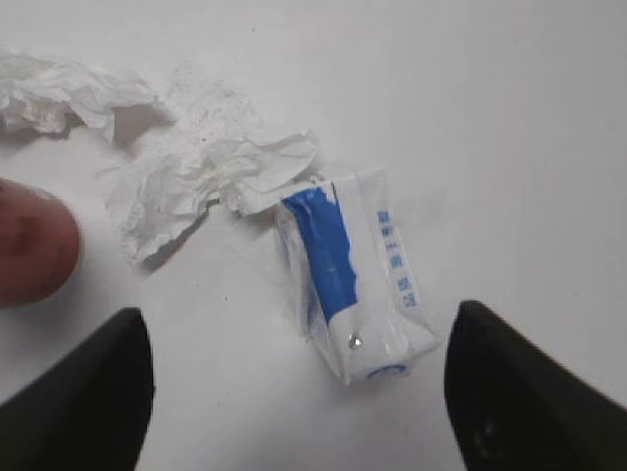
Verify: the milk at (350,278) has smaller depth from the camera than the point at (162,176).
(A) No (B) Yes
(B)

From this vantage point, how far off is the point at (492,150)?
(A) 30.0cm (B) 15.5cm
(A)

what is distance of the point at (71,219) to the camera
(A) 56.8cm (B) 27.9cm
(B)

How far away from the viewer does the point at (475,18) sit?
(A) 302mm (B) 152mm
(A)

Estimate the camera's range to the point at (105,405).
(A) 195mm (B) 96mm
(B)

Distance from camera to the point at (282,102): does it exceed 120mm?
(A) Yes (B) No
(A)

